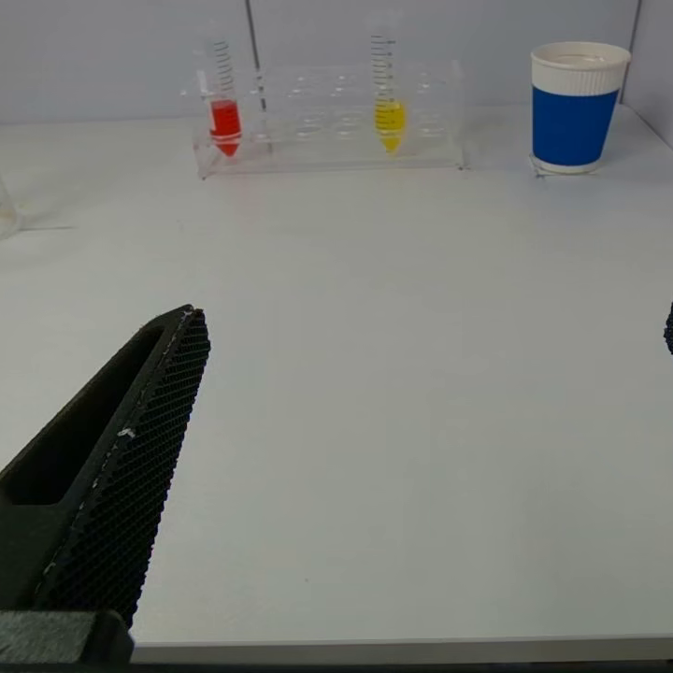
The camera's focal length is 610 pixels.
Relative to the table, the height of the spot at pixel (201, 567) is 0 mm.
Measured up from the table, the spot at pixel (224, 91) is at 67 mm.
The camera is 216 mm above the table.
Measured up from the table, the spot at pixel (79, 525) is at 154 mm.
